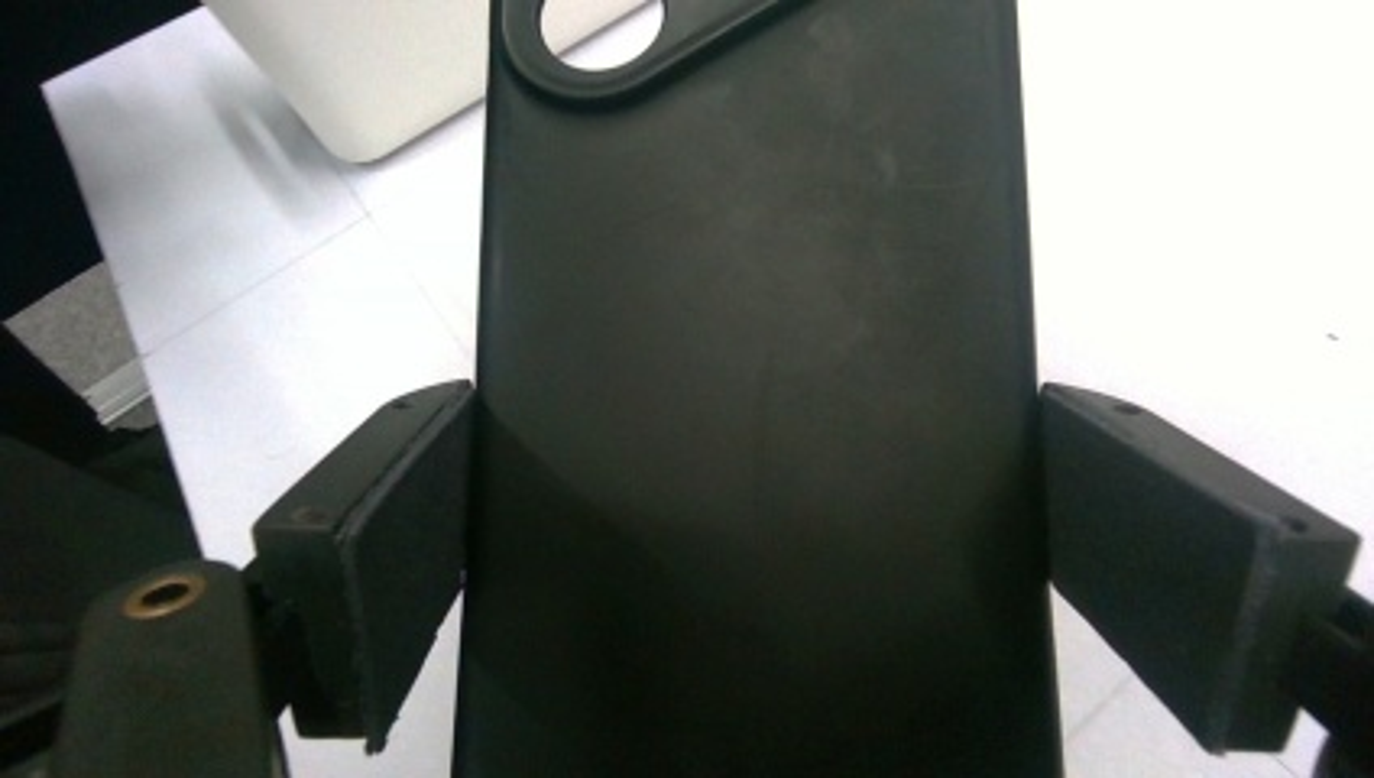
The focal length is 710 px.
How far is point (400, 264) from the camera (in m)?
0.29
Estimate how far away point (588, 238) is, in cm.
8.2
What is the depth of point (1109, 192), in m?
0.24
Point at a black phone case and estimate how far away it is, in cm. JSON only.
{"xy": [756, 607], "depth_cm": 8.0}
